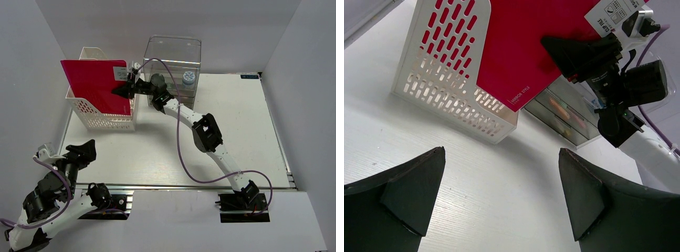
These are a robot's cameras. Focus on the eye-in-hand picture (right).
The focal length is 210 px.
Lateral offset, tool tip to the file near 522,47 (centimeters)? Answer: 2.9 centimeters to the right or so.
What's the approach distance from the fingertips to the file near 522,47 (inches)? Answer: 9.8 inches forward.
